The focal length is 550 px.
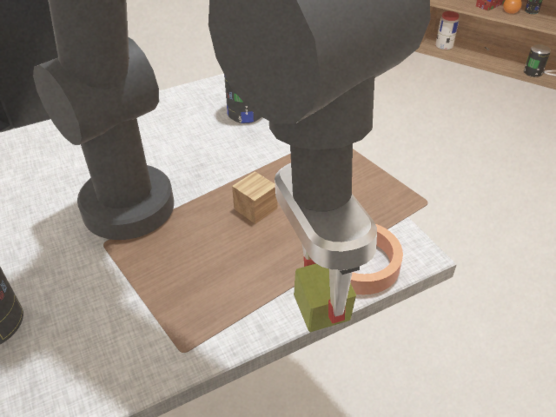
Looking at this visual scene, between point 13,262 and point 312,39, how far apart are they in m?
0.555

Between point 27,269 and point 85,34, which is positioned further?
point 27,269

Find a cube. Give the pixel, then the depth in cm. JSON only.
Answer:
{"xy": [317, 297], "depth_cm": 45.7}

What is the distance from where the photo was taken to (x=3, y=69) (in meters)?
1.829

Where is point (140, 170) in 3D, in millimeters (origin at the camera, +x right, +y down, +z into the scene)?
(-172, -47, 688)

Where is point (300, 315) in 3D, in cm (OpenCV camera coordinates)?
(2.5, 12.1, 62.6)

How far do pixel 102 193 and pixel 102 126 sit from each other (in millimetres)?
117

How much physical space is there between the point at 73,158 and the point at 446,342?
3.144 ft

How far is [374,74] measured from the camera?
1.126 ft

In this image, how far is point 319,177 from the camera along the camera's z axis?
384 mm

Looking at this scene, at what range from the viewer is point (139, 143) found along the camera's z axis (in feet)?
2.210

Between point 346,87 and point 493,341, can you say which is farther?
point 493,341

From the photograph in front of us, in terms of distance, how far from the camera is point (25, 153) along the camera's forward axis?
852mm

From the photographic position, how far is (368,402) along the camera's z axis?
4.014 ft

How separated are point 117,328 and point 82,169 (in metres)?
0.303

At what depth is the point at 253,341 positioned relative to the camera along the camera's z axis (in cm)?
60.1

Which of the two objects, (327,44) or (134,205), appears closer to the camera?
(327,44)

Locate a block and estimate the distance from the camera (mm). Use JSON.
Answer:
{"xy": [254, 197], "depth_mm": 707}

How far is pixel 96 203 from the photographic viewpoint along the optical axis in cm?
71.2
